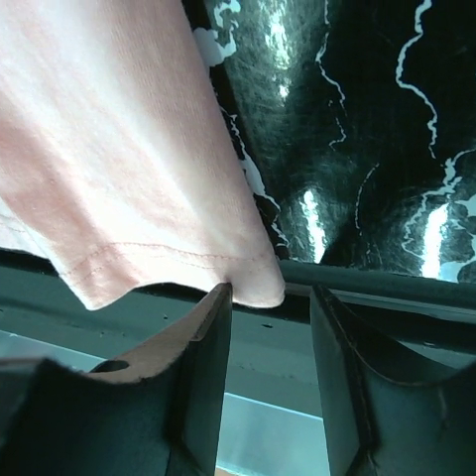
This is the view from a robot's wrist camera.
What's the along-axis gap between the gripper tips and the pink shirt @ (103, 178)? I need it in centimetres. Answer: Around 2.3 centimetres
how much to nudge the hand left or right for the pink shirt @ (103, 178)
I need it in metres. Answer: Left 0.058 metres
